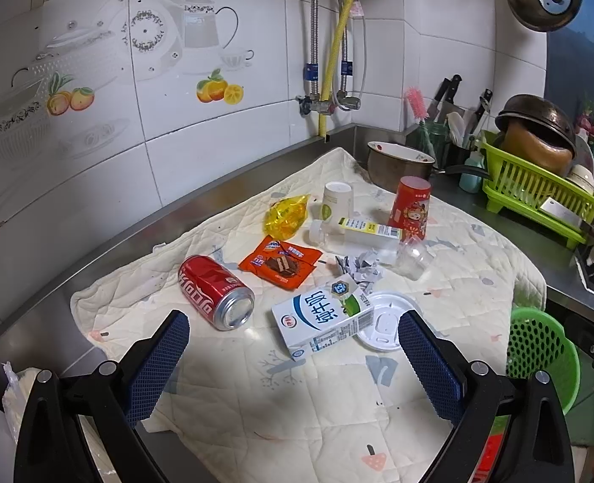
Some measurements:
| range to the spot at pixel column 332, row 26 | 0.503 m |
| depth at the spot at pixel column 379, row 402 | 0.243 m |
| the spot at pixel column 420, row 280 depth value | 0.391 m |
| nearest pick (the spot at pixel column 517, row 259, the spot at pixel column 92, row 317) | The spot at pixel column 92, row 317 |
